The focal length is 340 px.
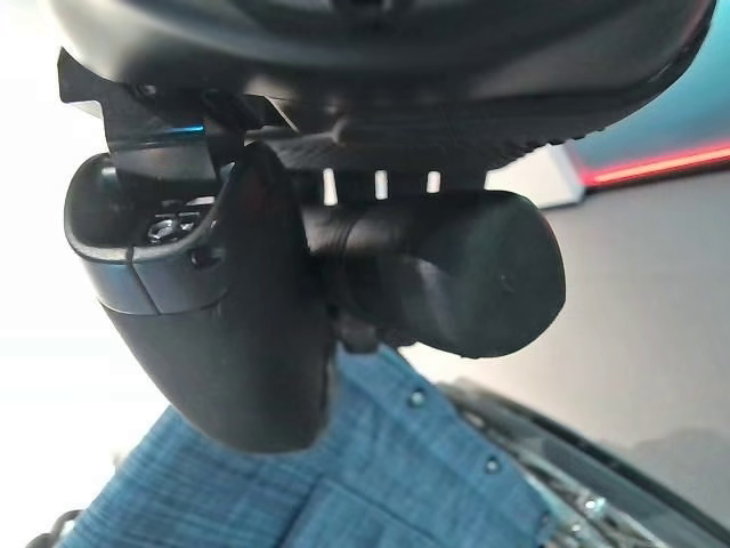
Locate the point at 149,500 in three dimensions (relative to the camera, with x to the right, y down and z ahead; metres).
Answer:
(-0.102, 0.102, 0.164)

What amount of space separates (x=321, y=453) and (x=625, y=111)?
0.584 ft

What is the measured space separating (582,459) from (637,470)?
0.041 m

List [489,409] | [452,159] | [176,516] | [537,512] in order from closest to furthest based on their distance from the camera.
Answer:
[452,159]
[176,516]
[537,512]
[489,409]

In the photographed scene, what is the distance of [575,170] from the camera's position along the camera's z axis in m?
0.987

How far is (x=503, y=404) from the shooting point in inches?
15.09

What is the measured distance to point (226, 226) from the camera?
0.057 m

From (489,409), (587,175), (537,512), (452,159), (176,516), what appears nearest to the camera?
(452,159)

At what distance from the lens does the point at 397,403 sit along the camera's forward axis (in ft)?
0.679

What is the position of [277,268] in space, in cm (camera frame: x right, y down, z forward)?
(-1.7, -0.3, 6.7)

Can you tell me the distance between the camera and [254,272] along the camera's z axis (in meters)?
0.062

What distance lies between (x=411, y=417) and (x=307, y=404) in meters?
0.145

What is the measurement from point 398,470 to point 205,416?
0.522 ft

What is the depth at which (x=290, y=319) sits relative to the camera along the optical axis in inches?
2.84

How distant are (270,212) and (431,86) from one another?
0.114 feet

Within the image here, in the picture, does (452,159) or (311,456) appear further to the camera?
(311,456)

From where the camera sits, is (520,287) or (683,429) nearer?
(520,287)

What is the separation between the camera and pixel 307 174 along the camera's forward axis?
0.103m

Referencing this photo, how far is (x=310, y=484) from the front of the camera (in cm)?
17.1

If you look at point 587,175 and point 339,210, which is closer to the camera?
point 339,210

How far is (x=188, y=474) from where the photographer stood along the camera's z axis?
0.157m

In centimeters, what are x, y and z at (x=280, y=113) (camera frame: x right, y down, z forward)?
(-1.6, -3.3, 6.6)

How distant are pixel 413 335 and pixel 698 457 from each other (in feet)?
2.002
